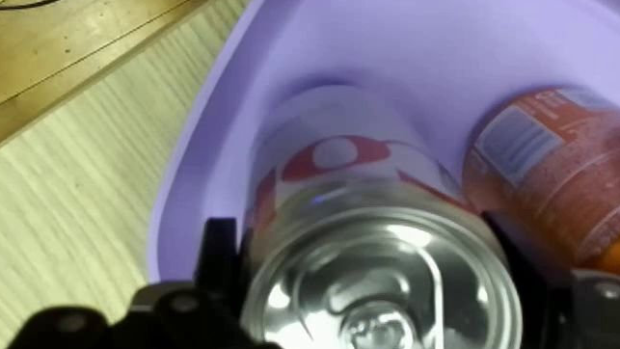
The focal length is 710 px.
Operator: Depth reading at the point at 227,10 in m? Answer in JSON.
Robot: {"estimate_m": 0.231}
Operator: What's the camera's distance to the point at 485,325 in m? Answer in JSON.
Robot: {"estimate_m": 0.144}
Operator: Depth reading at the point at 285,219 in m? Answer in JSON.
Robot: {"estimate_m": 0.150}
